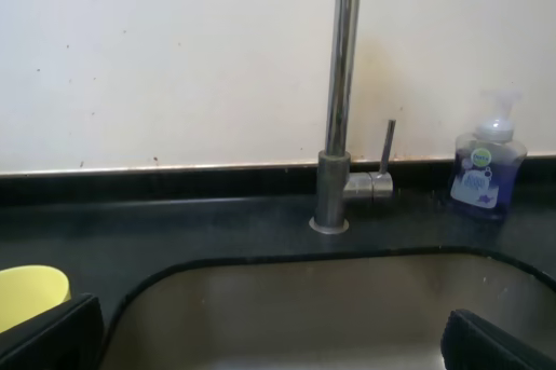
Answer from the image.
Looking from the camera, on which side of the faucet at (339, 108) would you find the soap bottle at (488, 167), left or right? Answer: right
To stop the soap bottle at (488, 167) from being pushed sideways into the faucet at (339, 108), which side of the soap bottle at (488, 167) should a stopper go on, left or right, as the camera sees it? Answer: left
